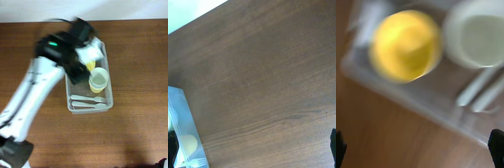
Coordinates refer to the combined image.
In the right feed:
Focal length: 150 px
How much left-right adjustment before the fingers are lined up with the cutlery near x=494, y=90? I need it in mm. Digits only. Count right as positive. 153
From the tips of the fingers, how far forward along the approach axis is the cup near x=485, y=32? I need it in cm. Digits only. 23
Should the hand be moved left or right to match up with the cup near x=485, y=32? right
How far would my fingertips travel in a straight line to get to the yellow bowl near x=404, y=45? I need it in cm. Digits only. 25
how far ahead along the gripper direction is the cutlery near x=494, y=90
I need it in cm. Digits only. 20
